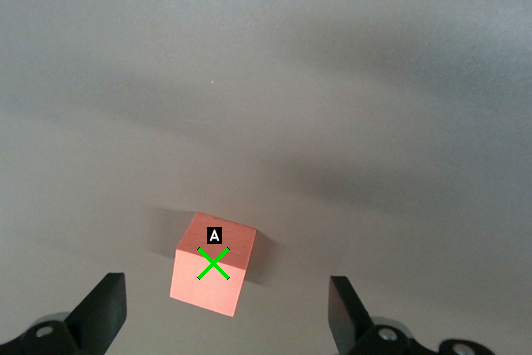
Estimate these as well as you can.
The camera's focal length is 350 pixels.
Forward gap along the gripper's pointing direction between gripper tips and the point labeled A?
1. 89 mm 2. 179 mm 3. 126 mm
3
